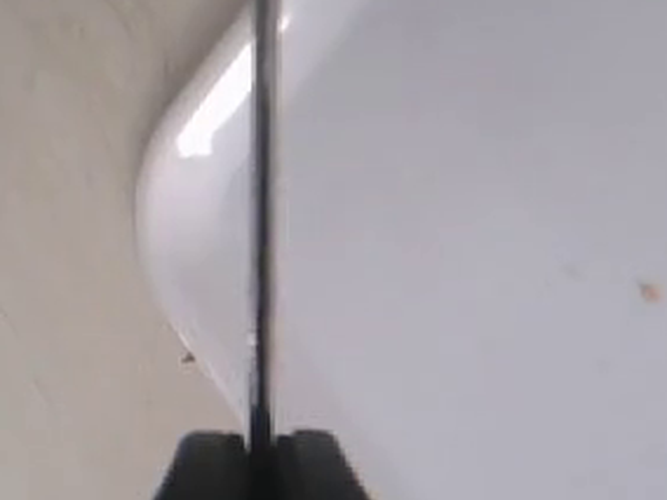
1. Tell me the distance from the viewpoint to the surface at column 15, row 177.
29.5 centimeters.
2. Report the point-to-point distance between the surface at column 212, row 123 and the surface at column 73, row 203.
5.1 centimeters.
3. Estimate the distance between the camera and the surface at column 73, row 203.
28.1 centimeters.
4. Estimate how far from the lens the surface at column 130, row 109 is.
27.4 centimeters.
